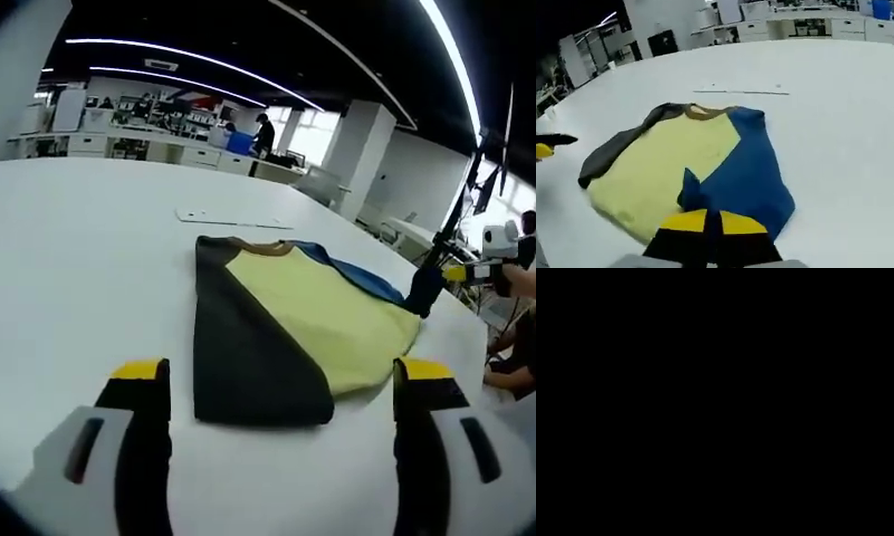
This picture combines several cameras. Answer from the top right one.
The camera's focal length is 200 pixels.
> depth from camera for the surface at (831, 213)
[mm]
About 183 millimeters.
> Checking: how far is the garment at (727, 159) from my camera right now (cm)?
Looks like 28.8 centimeters.
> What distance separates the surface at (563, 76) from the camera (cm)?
About 405.9 centimeters from the camera.
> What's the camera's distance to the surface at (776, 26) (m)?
About 2.180 meters.
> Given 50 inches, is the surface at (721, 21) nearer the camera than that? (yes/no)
No
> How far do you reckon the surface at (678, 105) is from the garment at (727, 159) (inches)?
My estimate is 9.8 inches.
